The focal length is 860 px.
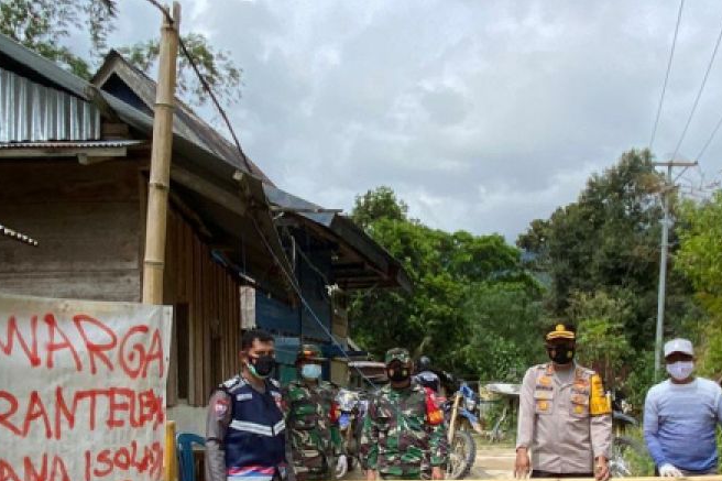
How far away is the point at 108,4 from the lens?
21.4m

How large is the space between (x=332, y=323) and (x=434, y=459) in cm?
1036

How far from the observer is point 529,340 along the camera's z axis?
3090 cm

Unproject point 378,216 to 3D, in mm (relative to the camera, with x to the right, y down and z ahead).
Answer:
(746, -1025, 36909)

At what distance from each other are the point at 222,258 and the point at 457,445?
524cm

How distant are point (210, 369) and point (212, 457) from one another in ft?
14.6

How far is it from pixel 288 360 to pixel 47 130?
8158mm

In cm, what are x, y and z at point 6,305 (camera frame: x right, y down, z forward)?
(-160, 29, 389)

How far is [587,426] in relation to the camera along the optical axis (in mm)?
5548

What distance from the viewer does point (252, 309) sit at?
13.6m

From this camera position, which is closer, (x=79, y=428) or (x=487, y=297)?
(x=79, y=428)

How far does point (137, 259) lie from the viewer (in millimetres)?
6567

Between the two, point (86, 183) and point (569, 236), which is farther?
point (569, 236)

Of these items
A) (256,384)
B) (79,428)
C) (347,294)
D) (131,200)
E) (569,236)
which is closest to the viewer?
(79,428)

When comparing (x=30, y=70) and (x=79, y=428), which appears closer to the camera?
(x=79, y=428)

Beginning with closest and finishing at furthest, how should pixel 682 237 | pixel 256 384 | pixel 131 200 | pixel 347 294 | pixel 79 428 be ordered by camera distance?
pixel 79 428 < pixel 256 384 < pixel 131 200 < pixel 682 237 < pixel 347 294

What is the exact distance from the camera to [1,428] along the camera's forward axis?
3.81 meters

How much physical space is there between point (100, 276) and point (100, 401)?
2.42 metres

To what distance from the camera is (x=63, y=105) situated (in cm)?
671

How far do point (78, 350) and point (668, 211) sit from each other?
23.7 m

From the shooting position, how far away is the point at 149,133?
6.17 meters

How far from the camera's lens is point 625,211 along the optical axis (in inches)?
1248

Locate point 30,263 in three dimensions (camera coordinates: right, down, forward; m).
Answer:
(-2.55, 0.18, 6.68)
